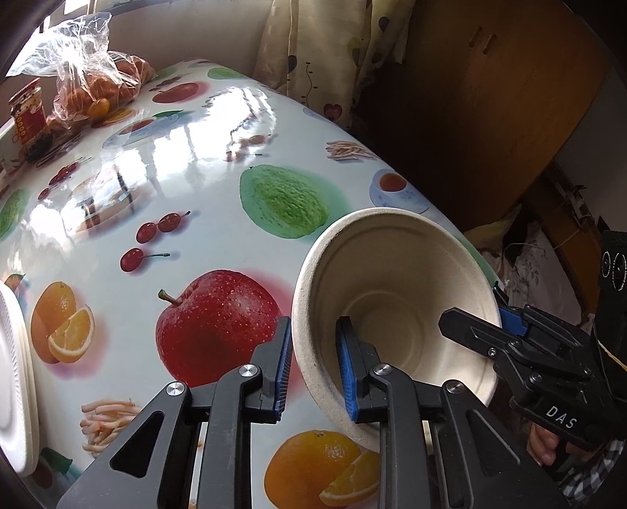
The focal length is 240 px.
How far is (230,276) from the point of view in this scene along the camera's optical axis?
0.156 m

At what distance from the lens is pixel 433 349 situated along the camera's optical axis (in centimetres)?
14.2

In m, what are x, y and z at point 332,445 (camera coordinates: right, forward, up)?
(0.013, 0.114, -0.110)

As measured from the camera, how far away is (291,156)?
233 mm

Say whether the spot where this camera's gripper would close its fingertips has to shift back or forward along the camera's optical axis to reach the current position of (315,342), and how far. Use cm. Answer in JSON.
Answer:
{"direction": "back", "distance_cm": 3.9}

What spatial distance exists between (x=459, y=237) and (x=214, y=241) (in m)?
0.255

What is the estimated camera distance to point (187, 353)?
123mm

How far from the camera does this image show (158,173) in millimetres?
185

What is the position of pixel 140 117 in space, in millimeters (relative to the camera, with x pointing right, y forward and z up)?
(-247, 231, 209)

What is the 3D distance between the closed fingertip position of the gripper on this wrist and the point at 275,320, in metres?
0.029

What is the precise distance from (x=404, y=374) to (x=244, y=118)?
31.1 cm

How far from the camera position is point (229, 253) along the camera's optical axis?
0.537 ft

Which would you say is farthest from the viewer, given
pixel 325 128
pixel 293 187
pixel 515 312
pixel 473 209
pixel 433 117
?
pixel 473 209

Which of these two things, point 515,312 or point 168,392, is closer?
point 168,392

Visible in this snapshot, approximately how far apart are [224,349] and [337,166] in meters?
0.204

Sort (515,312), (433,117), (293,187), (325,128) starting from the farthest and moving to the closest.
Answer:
1. (433,117)
2. (325,128)
3. (293,187)
4. (515,312)

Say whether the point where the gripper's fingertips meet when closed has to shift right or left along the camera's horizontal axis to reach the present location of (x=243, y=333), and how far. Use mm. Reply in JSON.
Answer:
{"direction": "left", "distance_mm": 42}

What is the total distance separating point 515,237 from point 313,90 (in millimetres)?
1024

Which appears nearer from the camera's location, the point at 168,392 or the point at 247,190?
the point at 168,392

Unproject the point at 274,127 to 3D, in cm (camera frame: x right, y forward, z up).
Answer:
(-4.6, 25.6, 16.4)

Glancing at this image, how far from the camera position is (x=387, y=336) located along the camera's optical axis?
15.2 centimetres

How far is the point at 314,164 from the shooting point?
0.766ft

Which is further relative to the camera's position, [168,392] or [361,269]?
[361,269]

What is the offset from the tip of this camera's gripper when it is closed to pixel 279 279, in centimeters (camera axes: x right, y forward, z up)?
(-2.2, 3.3, 2.3)

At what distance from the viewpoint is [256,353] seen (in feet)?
0.296

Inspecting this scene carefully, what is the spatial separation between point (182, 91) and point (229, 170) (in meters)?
0.256

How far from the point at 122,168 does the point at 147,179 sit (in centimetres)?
4.4
